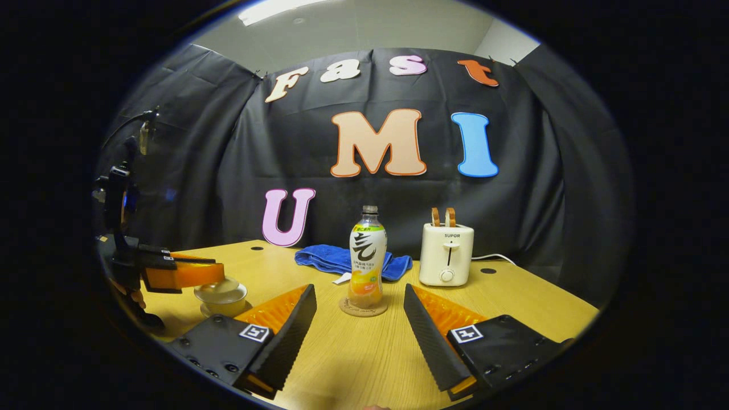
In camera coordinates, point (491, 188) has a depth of 0.582 metres.
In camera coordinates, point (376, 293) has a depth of 0.318 metres.
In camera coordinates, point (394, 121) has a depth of 0.672 metres.
